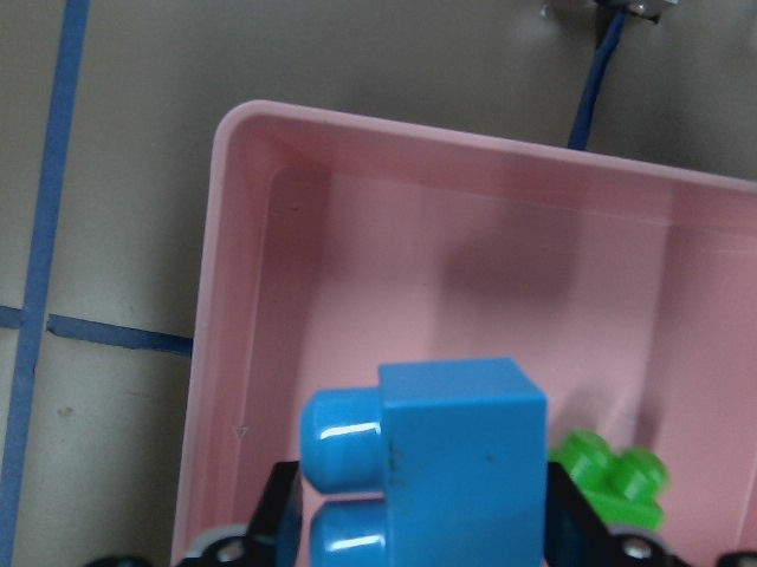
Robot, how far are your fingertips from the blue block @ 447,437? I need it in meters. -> 0.026
